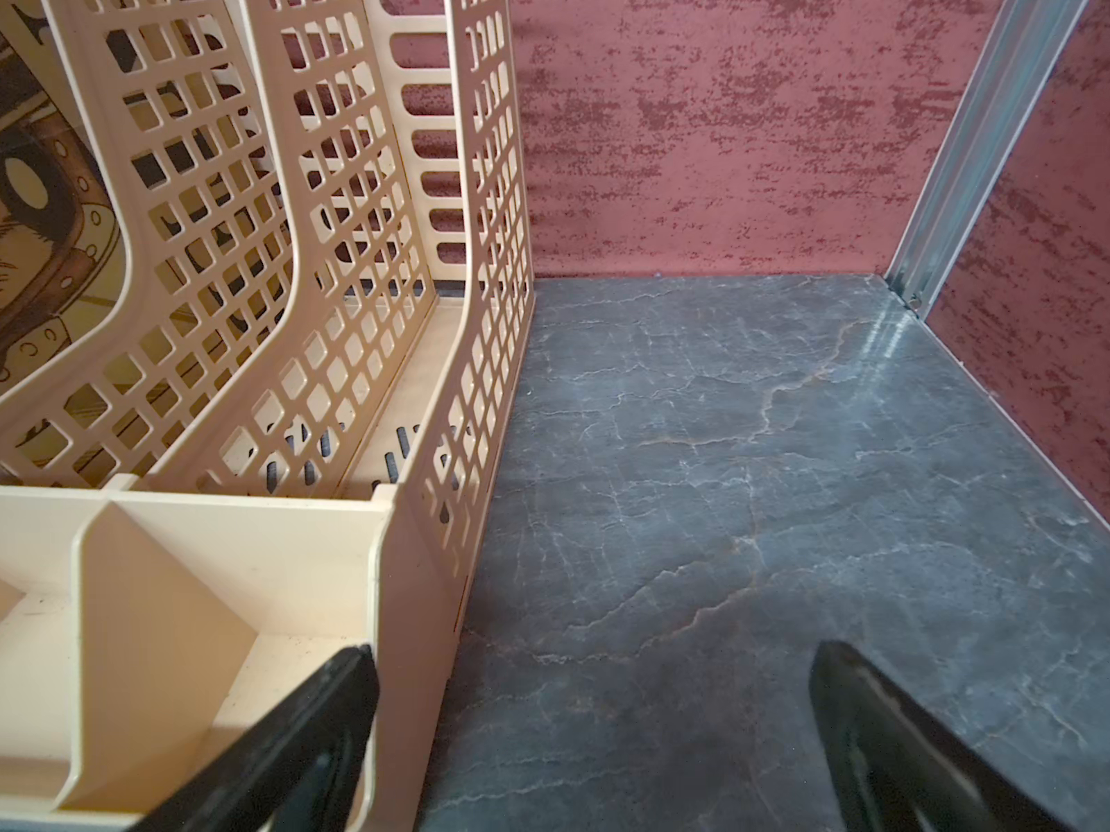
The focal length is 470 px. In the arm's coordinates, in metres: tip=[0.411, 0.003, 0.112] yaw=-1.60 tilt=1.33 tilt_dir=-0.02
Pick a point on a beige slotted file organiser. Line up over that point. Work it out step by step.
Beige slotted file organiser: at (134, 608)
Where the gripper would land: (599, 812)
Offset right in the picture ≈ -0.142 m
Offset up in the picture ≈ 0.033 m
Picture right, in the arm's axes = (cos(yaw), sin(yaw)) = (cos(-1.60), sin(-1.60)) = (-0.029, -1.000)
Picture up, in the arm's axes = (-sin(yaw), cos(yaw)) = (1.000, -0.029)
Move = offset right · picture right + offset up · picture up = -0.142 · (-0.029, -1.000) + 0.033 · (1.000, -0.029) = (0.037, 0.141) m
Target = tip + move = (0.411, 0.003) + (0.037, 0.141) = (0.448, 0.144) m
Distance to move = √(0.037² + 0.141²) = 0.146 m
Lined up before the move (within 0.02 m)? 0.146 ≥ 0.02, so no
